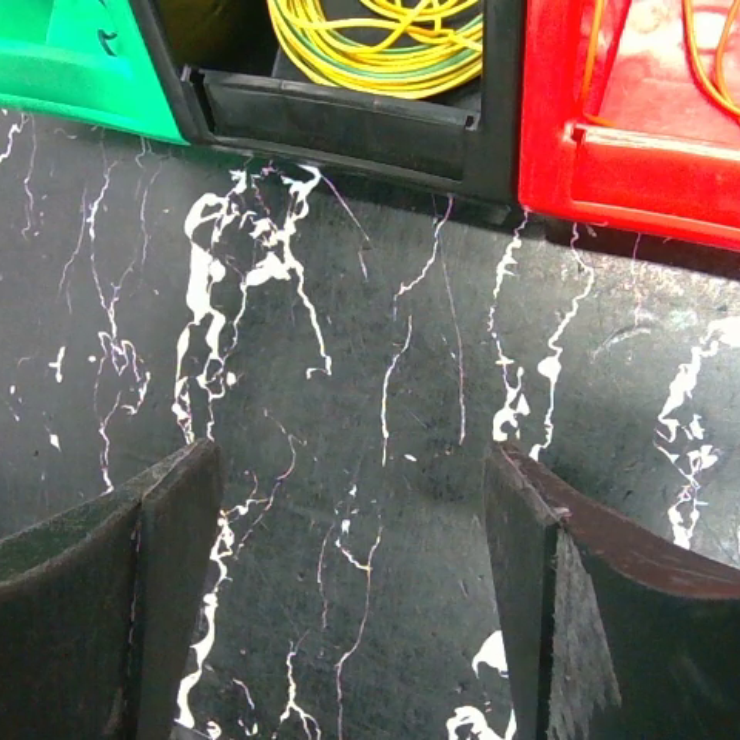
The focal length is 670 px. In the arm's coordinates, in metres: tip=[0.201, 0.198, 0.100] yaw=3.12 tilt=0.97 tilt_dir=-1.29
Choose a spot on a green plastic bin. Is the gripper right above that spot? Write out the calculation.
Green plastic bin: at (48, 54)
Where the gripper would land: (459, 434)
Error right in the image ≈ -0.135 m
Error up in the image ≈ 0.137 m
Image right, in the arm's axes = (cos(yaw), sin(yaw)) = (cos(3.12), sin(3.12)) = (-1.000, 0.022)
Image up, in the arm's axes = (-sin(yaw), cos(yaw)) = (-0.022, -1.000)
Move = error right × image right + error up × image up = -0.135 × (-1.000, 0.022) + 0.137 × (-0.022, -1.000) = (0.132, -0.140) m
Target = tip + move = (0.201, 0.198) + (0.132, -0.140) = (0.333, 0.058) m
Length of the move = √(0.132² + (-0.140)²) = 0.192 m
Lined up (within 0.02 m)? 0.192 ≥ 0.02, so no
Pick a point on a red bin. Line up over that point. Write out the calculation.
Red bin: at (639, 162)
Where the gripper would land: (459, 434)
Error right in the image ≈ 0.061 m
Error up in the image ≈ 0.071 m
Image right, in the arm's axes = (cos(yaw), sin(yaw)) = (cos(3.12), sin(3.12)) = (-1.000, 0.022)
Image up, in the arm's axes = (-sin(yaw), cos(yaw)) = (-0.022, -1.000)
Move = error right × image right + error up × image up = 0.061 × (-1.000, 0.022) + 0.071 × (-0.022, -1.000) = (-0.063, -0.070) m
Target = tip + move = (0.201, 0.198) + (-0.063, -0.070) = (0.138, 0.128) m
Length of the move = √((-0.063)² + (-0.070)²) = 0.094 m
Lined up before moving (within 0.02 m)? 0.094 ≥ 0.02, so no
